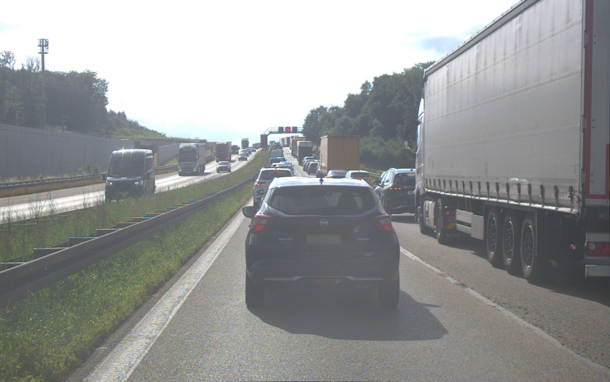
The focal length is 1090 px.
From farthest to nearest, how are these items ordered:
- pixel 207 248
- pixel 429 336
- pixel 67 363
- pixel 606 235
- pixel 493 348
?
1. pixel 207 248
2. pixel 606 235
3. pixel 429 336
4. pixel 493 348
5. pixel 67 363

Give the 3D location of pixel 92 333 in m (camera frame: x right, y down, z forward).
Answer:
(-1.85, 1.27, 9.58)

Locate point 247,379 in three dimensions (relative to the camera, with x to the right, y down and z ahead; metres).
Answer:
(-0.41, 1.40, 8.02)

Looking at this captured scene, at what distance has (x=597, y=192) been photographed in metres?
12.1

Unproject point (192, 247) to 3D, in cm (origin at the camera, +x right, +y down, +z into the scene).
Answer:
(-199, 107, 1955)

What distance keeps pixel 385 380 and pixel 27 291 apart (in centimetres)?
315

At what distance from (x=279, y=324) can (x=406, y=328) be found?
1291 mm

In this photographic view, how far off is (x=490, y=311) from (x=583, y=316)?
103 centimetres

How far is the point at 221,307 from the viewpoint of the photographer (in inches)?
483

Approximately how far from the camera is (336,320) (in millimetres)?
11406

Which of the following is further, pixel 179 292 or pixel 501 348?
pixel 179 292

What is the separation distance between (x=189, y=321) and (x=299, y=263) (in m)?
1.33

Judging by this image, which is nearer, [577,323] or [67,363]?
[67,363]

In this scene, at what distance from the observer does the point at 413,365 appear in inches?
340

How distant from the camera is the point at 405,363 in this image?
8.85 meters

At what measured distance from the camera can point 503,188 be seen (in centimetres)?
1711

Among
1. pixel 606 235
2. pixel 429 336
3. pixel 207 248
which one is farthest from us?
pixel 207 248

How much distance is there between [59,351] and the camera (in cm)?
833

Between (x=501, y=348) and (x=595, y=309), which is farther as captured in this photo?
(x=595, y=309)

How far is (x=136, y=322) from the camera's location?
1119 centimetres

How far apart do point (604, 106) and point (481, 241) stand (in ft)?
31.7

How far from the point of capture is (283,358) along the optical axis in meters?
8.97

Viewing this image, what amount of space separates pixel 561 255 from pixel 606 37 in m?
3.37
